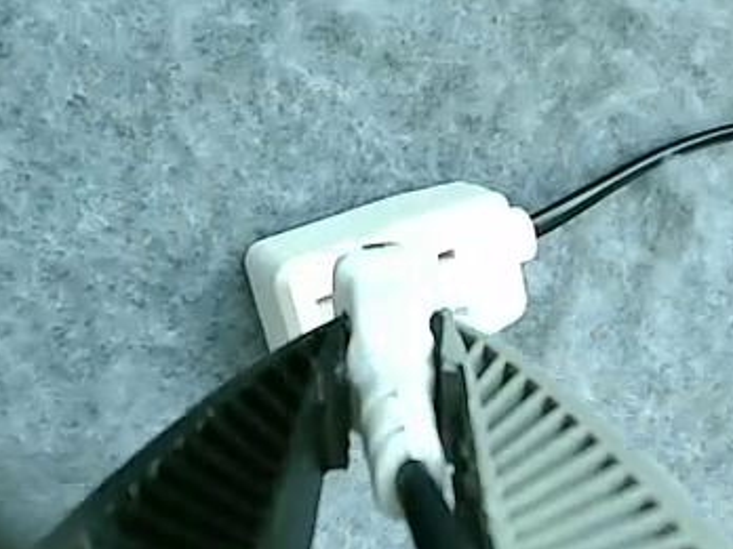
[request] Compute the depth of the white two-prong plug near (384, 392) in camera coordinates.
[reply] 116 mm
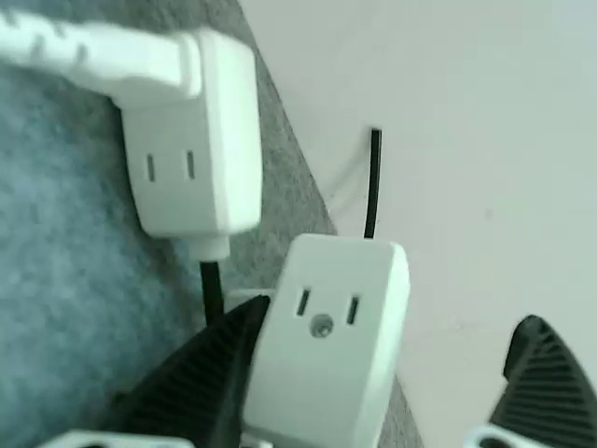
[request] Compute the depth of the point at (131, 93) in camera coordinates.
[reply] 86 mm
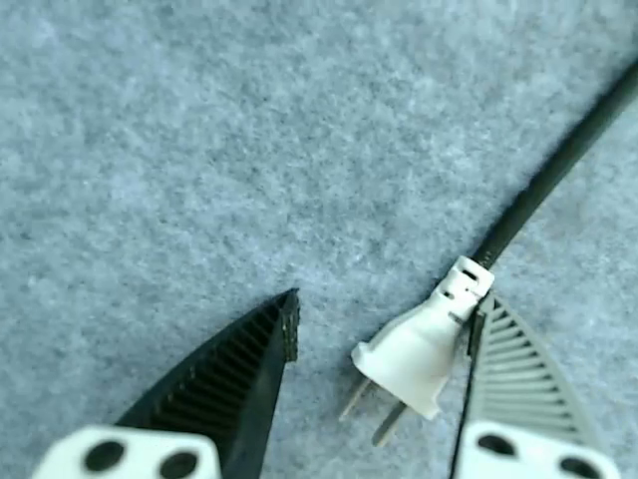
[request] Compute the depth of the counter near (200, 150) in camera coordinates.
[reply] 104 mm
